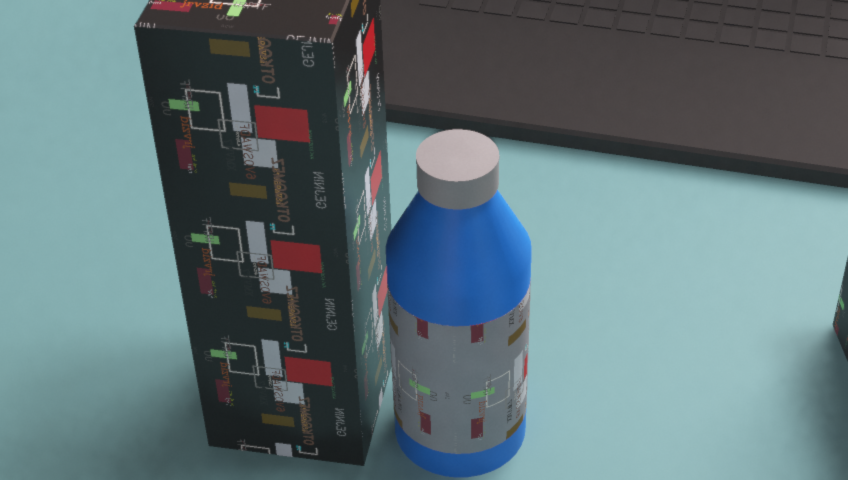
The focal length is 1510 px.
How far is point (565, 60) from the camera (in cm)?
81.7
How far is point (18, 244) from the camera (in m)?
0.732
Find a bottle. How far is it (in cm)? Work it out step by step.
Location: (459, 312)
Edge pixels: (388, 304), (529, 304)
Size in pixels = 529 - 388 = 141 px
True size ≈ 5.4 cm
Depth = focal length · true size / size in pixels = 1510 · 5.4 / 141 = 57.8 cm
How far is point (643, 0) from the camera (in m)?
0.858
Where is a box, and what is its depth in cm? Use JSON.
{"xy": [277, 213], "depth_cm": 53.7}
